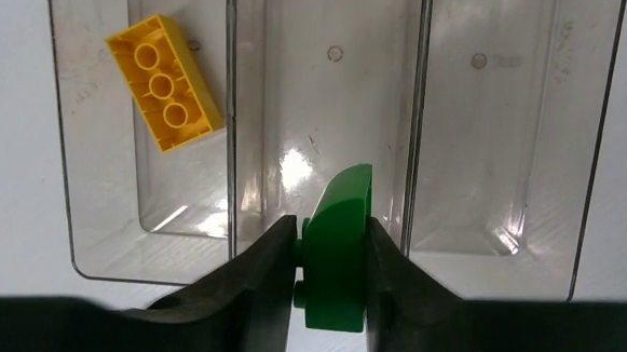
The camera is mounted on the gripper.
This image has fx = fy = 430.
Q1. Suppose the picture is shown in a mirror. Does the yellow brick @ (163, 82) then appear on the left?
a) no
b) yes
A1. a

Q2. With a barrier placed midway between the green rounded brick @ (338, 252) and the yellow brick @ (163, 82), which side of it in the image, right or left, would the arm reach to grab the yellow brick @ (163, 82)?
a) right
b) left
A2. b

Q3. Which has less clearance from the photo's top edge, the yellow brick @ (163, 82) or the green rounded brick @ (338, 252)?
a) the yellow brick
b) the green rounded brick
A3. a

